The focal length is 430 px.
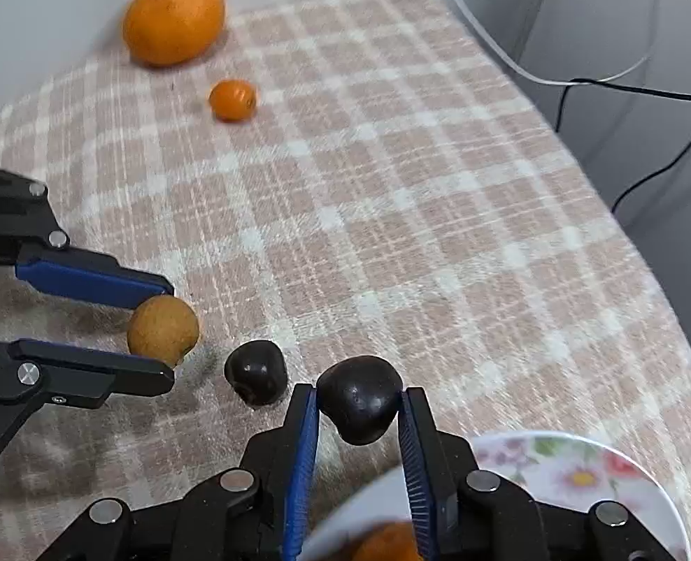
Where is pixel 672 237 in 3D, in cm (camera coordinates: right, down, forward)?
(30.6, -4.3, 31.8)

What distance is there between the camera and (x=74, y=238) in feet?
0.63

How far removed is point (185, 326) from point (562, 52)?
17.64 inches

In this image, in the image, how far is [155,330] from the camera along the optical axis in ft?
0.43

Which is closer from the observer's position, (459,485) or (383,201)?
(459,485)

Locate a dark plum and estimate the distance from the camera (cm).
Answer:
(359,399), 11.3 cm

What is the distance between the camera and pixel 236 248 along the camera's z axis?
0.645 feet

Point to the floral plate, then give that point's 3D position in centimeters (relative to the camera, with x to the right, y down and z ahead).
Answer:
[641, 482], at (11.5, 7.8, 12.4)

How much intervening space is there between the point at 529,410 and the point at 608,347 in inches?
2.24

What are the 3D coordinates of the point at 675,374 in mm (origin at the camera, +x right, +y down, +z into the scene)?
(177, 50, 177)

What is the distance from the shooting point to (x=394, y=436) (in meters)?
0.16

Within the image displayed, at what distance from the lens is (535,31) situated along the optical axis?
390mm

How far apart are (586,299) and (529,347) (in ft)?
0.15

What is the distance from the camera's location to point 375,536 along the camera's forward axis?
11.6 cm

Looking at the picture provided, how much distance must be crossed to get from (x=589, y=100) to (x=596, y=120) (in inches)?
0.88

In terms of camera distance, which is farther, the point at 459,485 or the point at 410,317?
the point at 410,317

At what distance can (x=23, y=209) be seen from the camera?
13.0 cm

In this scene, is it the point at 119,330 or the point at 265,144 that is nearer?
the point at 119,330

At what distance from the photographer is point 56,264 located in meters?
0.12
